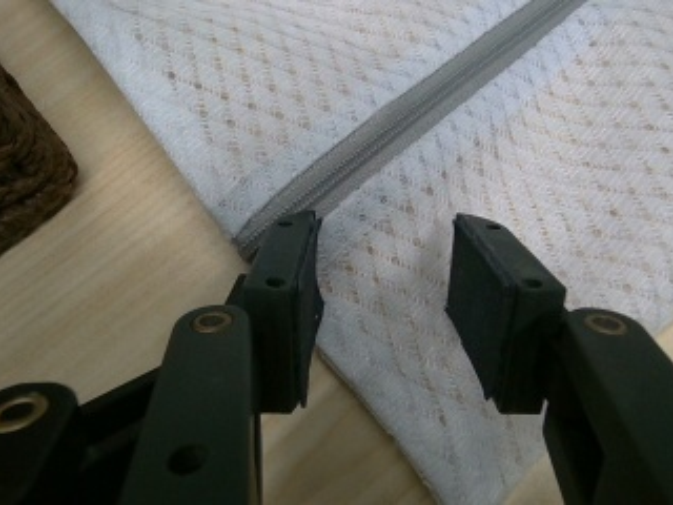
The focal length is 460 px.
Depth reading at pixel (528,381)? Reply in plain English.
The depth is 77 mm.
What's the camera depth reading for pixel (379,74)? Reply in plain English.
About 118 mm from the camera.
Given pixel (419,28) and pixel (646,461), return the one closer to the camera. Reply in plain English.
Pixel (646,461), I think.
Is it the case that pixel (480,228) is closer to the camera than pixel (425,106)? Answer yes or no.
yes
